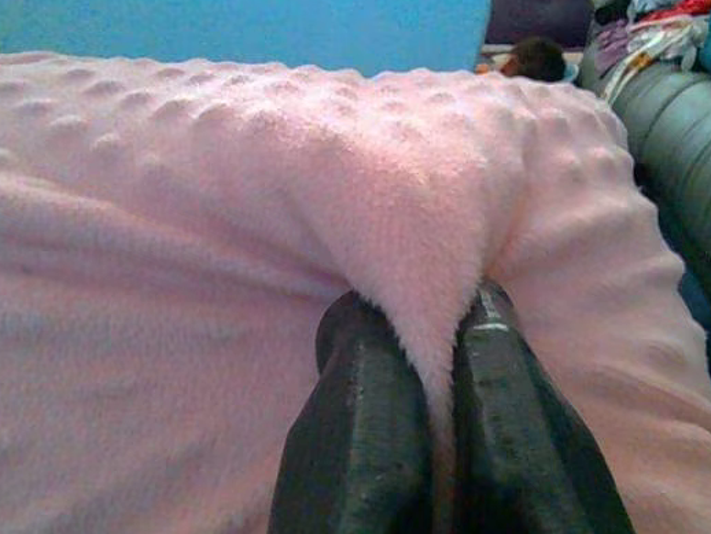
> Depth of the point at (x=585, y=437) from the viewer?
2.4 inches
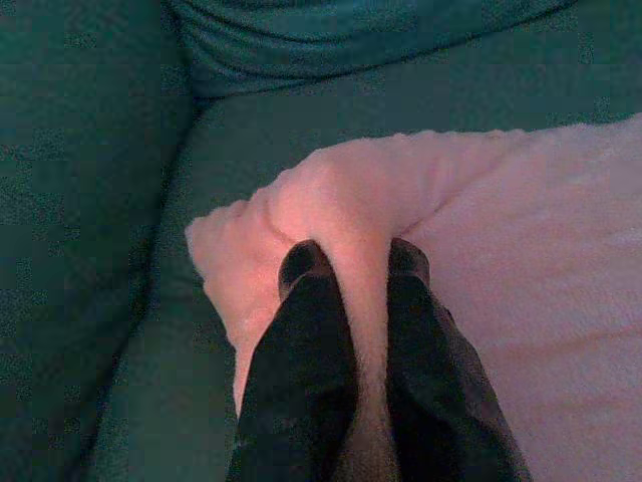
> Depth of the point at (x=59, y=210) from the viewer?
8.9 inches
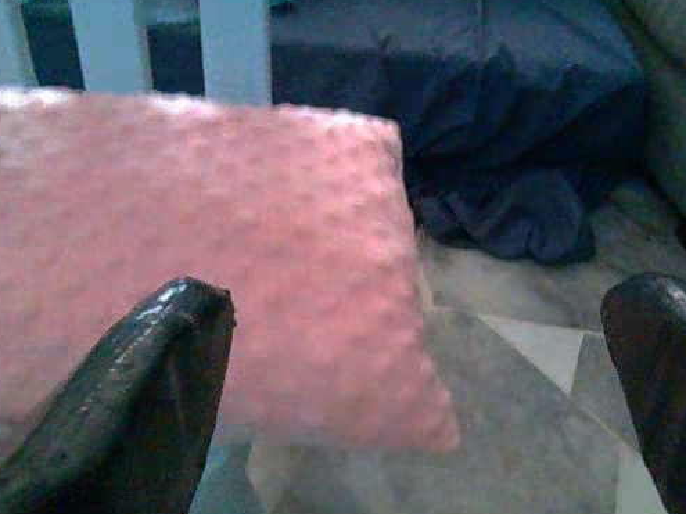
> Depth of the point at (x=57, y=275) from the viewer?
9.7 inches
